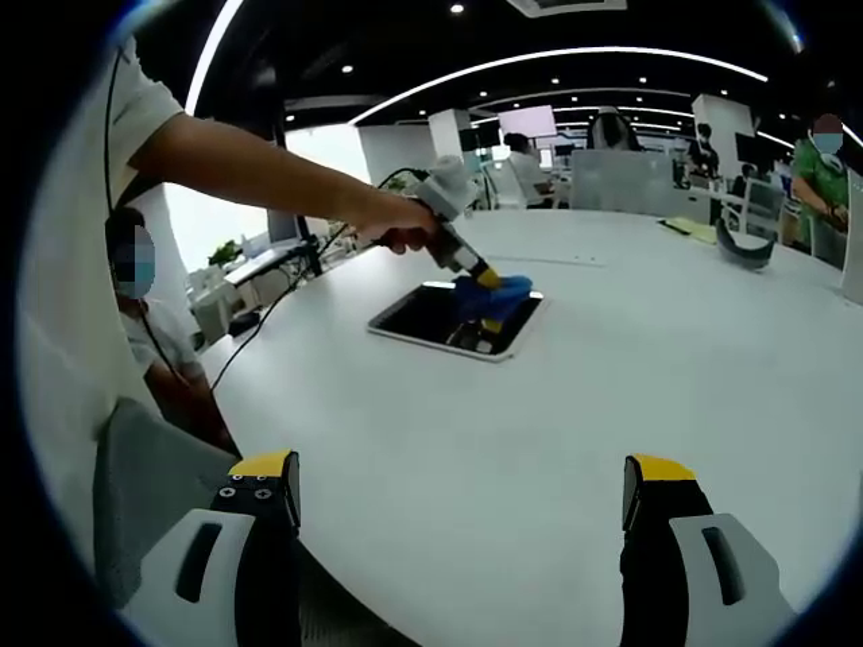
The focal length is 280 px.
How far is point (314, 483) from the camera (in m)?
0.199
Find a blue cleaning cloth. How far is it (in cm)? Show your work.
Location: (480, 302)
Edges: (457, 299), (523, 299)
Size in pixels = 523 - 457 = 66 px
Real size ≈ 9.3 cm
Depth = focal length × real size / size in pixels = 280 × 9.3 / 66 = 39.5 cm
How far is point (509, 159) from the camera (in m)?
1.987
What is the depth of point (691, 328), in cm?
25.9
